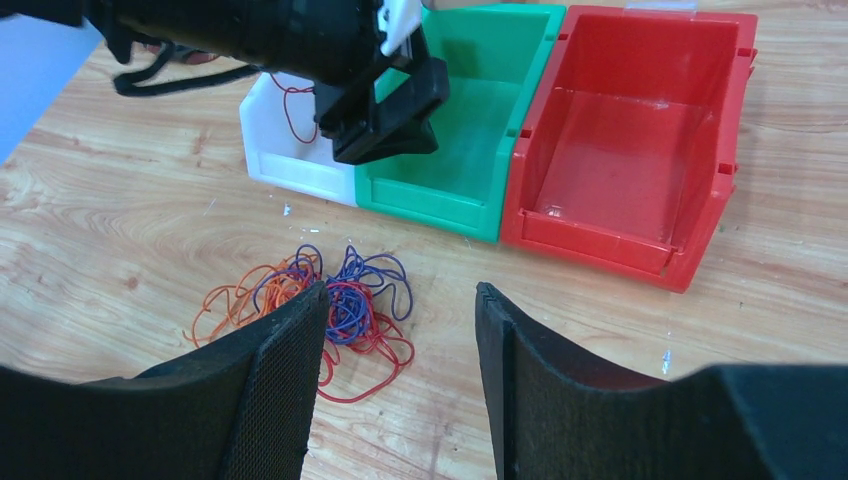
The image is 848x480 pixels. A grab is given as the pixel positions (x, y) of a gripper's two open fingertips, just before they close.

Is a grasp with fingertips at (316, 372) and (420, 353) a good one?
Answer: No

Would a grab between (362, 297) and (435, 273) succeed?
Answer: No

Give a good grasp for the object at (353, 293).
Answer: [[323, 339], [397, 317]]

